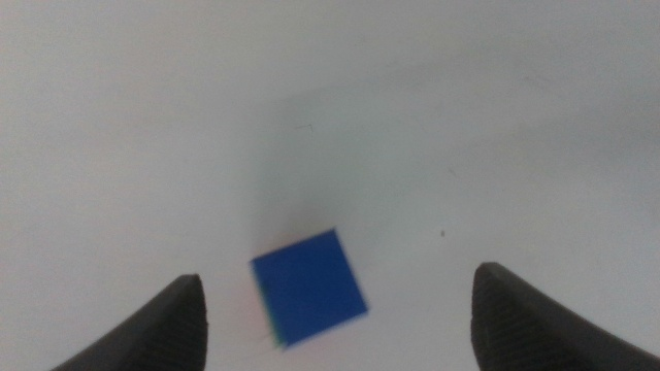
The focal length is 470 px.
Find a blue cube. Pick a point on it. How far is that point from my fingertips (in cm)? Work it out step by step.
Where the fingertips would meet: pixel (345, 307), depth: about 11.9 cm
Blue cube: pixel (308, 285), depth: about 26.8 cm
Ahead = object depth - fingertip depth = 26.8 - 11.9 = 14.9 cm
Right of the fingertips: about -1.6 cm
Down from the fingertips: about 2.6 cm
Distance = sqrt(ahead^2 + right^2 + down^2) = sqrt(14.9^2 + (-1.6)^2 + 2.6^2) = 15.2 cm
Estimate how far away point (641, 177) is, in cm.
46.4
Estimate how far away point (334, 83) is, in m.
0.458
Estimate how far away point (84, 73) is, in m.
0.418
